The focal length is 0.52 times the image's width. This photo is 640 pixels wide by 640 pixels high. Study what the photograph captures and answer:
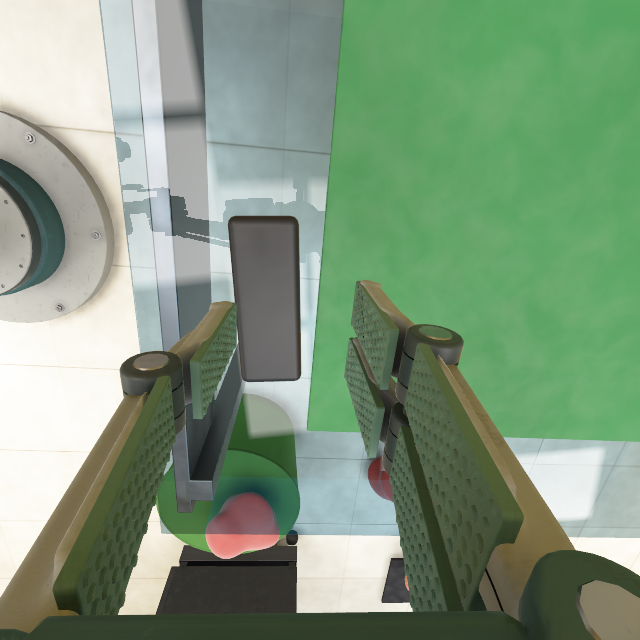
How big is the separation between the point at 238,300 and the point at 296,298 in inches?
2.04

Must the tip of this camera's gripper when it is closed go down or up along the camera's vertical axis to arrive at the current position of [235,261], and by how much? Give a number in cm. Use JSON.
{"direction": "up", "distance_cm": 6.3}

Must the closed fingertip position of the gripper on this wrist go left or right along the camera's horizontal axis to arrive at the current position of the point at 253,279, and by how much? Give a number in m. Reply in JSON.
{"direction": "left", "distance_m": 0.045}

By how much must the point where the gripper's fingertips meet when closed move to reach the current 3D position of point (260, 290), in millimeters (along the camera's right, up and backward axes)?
(-39, 39, -131)

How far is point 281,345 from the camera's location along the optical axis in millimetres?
326

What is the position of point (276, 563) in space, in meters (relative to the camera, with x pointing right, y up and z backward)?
(-0.166, -0.931, -1.318)

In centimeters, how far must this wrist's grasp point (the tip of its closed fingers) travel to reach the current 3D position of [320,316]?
15.4

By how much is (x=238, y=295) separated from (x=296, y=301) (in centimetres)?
5.2

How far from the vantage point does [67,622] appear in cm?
4.0

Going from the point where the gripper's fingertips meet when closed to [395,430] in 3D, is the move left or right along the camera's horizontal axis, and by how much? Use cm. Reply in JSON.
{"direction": "right", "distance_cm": 4.2}

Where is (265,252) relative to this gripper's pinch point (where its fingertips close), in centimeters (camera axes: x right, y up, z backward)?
(-3.3, 7.0, -11.9)

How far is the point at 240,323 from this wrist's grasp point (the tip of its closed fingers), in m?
0.154

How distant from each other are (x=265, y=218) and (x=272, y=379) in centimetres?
15.3

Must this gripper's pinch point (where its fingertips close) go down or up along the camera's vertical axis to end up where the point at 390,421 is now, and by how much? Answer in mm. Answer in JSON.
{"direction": "down", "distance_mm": 27}

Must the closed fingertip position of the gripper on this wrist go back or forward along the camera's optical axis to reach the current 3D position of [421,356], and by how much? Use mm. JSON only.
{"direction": "back", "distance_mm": 65}

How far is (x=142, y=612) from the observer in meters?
1.600

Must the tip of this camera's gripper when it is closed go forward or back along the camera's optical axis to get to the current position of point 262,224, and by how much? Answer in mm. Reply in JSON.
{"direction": "forward", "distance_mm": 110}

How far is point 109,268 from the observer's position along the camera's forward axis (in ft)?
3.296

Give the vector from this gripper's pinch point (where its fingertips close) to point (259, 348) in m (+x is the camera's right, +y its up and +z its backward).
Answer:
(-0.044, -0.014, -0.152)

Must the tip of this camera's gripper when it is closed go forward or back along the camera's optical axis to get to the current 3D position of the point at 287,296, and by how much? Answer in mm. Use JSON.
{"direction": "forward", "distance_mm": 134}
